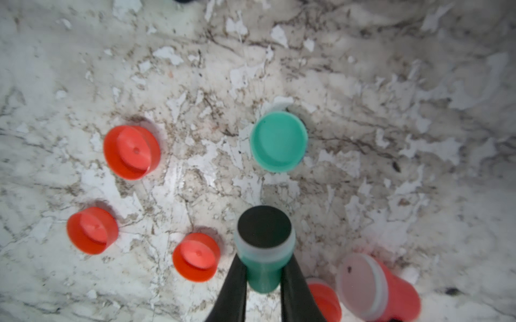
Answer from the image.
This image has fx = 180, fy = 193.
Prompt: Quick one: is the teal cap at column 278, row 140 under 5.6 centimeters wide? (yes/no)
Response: Yes

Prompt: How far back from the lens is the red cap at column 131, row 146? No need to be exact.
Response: The camera is 10 centimeters from the red cap at column 131, row 146.

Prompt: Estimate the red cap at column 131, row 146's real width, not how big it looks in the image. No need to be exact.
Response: I'd say 3 centimeters.

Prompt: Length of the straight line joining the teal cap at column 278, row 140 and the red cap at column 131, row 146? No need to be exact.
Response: ~8 centimeters

